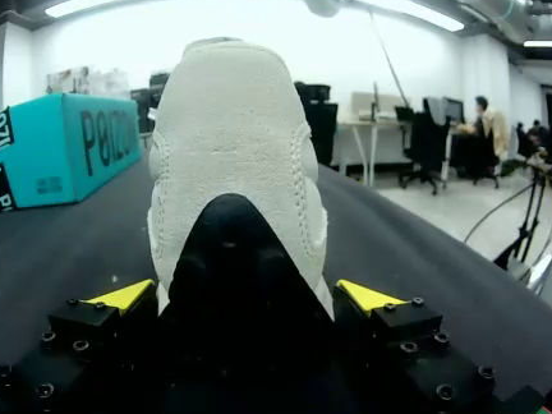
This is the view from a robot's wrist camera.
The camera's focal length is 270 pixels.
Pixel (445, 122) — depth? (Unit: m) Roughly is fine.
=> About 2.3 m
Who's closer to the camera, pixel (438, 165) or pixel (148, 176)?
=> Pixel (148, 176)
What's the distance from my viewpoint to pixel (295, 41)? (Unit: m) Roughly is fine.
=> About 2.9 m
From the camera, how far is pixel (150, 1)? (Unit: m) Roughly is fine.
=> About 2.3 m
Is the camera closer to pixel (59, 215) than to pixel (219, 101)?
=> Nope
